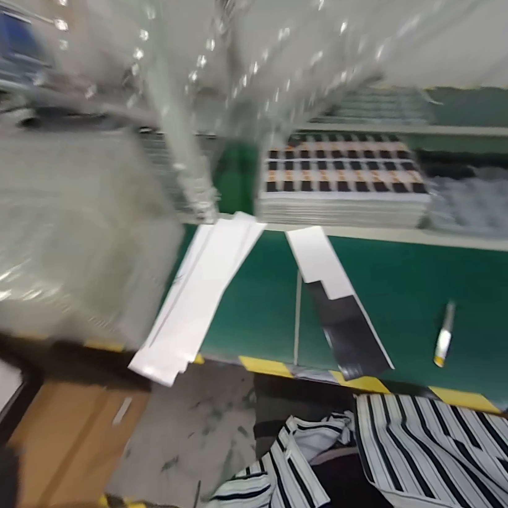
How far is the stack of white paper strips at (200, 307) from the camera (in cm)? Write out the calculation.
Opposite edges: (240, 212), (150, 379)
Actual span ≈ 39.3 cm
Span in the image = √((240 − 150)² + (379 − 212)²) = 190 px
Focal length ≈ 230 px
Distance from the camera = focal length × actual span / span in the image = 230 × 39.3 / 190 = 47.6 cm
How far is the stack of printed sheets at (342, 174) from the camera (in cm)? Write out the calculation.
Opposite edges: (259, 179), (426, 183)
Actual span ≈ 41.1 cm
Span in the image = √((426 − 259)² + (183 − 179)²) = 167 px
Distance from the camera = focal length × actual span / span in the image = 230 × 41.1 / 167 = 56.6 cm
